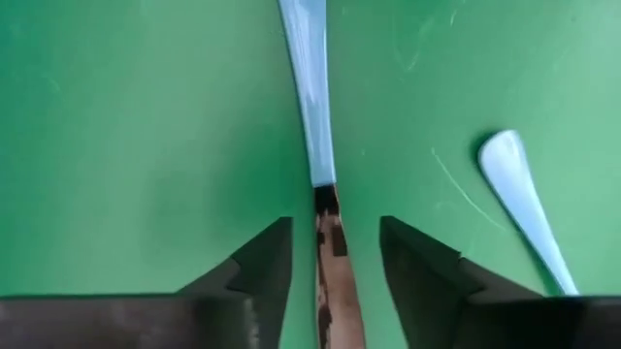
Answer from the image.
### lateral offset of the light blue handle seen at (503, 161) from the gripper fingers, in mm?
Right: 66 millimeters.

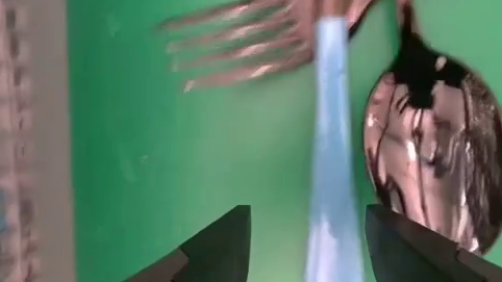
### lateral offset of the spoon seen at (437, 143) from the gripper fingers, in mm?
Right: 36 millimeters.

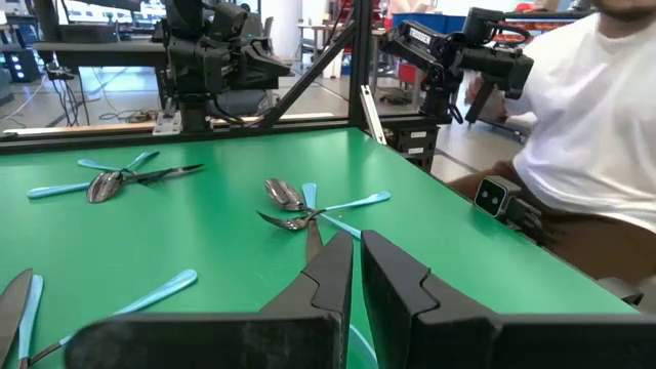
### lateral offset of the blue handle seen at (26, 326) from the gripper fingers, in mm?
Left: 247 millimeters.

